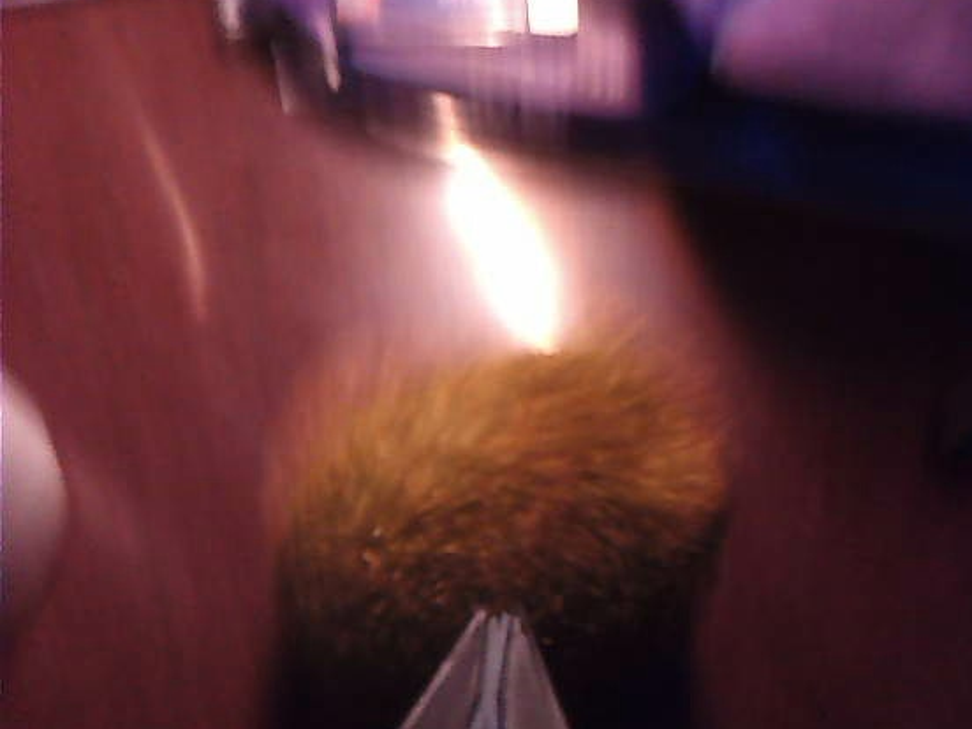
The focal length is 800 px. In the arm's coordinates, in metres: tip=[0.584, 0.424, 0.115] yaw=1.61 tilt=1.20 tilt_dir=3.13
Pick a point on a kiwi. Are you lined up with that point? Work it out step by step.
Kiwi: at (508, 492)
Spot straight below the gripper: (483, 705)
Offset right in the image ~ 0.001 m
Offset up in the image ~ 0.037 m
Image right, in the arm's axes = (cos(yaw), sin(yaw)) = (cos(1.61), sin(1.61)) = (-0.039, 0.999)
Image up, in the arm's axes = (-sin(yaw), cos(yaw)) = (-0.999, -0.039)
Move = offset right * image right + offset up * image up = 0.001 * (-0.039, 0.999) + 0.037 * (-0.999, -0.039) = (-0.037, 0.000) m
Target = tip + move = (0.584, 0.424) + (-0.037, 0.000) = (0.547, 0.424) m
Length of the move = sqrt((-0.037)**2 + 0.000**2) = 0.037 m
Lined up (within 0.02 m)? 0.037 >= 0.02, so no
